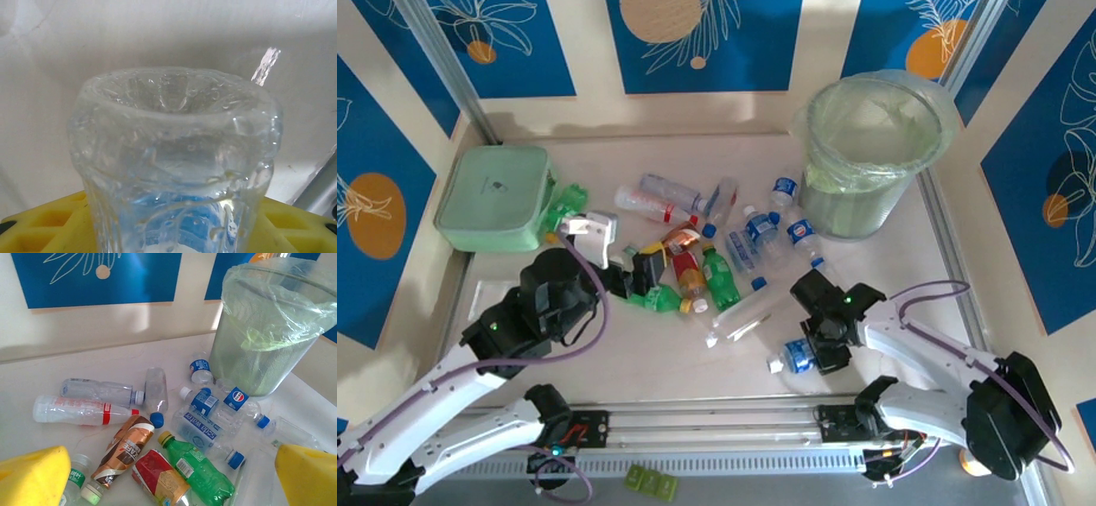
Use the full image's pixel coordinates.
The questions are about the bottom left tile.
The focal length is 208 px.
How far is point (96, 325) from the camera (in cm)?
62.2
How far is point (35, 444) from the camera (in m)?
0.395
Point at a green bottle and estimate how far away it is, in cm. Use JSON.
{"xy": [197, 469], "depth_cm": 35.0}
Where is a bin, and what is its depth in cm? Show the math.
Pixel: (252, 358)
Edges: (221, 318), (320, 335)
Apparent size = √((320 - 221)² + (335 - 318)²) = 100 px
Actual size ≈ 21.0 cm
Distance from the camera = focal length · actual size / apparent size = 208 · 21.0 / 100 = 43.7 cm
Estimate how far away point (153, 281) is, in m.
0.611
